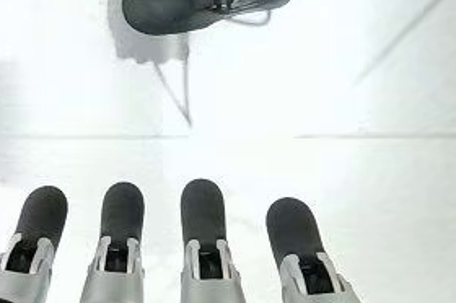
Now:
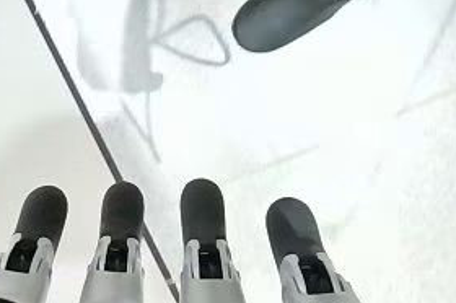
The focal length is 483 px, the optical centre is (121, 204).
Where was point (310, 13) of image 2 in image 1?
[188, 11]
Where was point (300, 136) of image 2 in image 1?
[148, 123]
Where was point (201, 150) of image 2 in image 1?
[60, 100]
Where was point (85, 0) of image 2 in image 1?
out of view
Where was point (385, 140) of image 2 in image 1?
[214, 157]
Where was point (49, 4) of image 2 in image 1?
out of view
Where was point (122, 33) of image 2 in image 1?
out of view
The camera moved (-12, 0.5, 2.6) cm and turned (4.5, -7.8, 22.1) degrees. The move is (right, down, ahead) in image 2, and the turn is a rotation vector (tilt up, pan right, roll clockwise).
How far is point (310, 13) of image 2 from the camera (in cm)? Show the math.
Same point in image 1: (188, 11)
Lens distortion: small
Without the rotation = (188, 11) rotated by (-4.5, 7.8, -22.1) degrees = (182, 27)
Disparity in x = 182 - 310 = -128 px
Pixels from centre = 182 - 121 = 61 px
Depth = (focal length * move right - pixels from centre * move ahead) / disparity = (483 * (-12) - 61 * 2.6) / (-128) = (-5796 - 158.6) / (-128) = -5954.6 / (-128) = 46.5 cm
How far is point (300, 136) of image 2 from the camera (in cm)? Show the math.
Same point in image 1: (148, 123)
Lens distortion: small
Without the rotation = (148, 123) rotated by (-4.5, 7.8, -22.1) degrees = (187, 143)
Disparity in x = 187 - 300 = -113 px
Pixels from centre = 187 - 121 = 66 px
Depth = (focal length * move right - pixels from centre * move ahead) / disparity = (483 * (-12) - 66 * 2.6) / (-113) = (-5796 - 171.6) / (-113) = -5967.6 / (-113) = 52.8 cm
